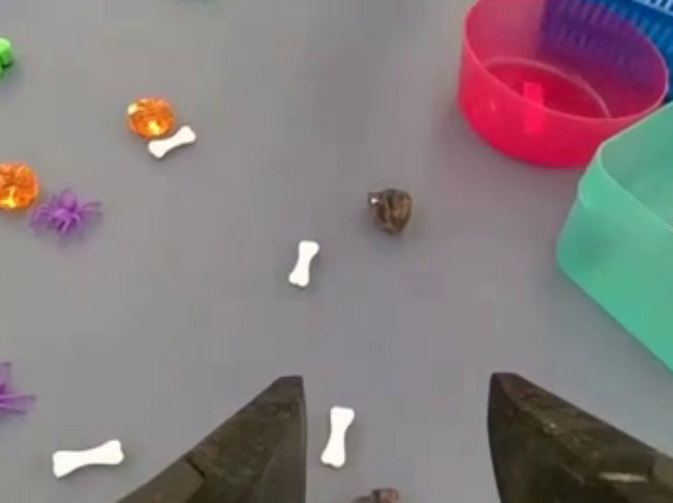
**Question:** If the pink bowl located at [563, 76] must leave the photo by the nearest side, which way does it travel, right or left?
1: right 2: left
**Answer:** 1

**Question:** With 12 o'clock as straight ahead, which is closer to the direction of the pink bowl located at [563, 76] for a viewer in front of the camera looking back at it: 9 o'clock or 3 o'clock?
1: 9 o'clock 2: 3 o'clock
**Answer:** 1

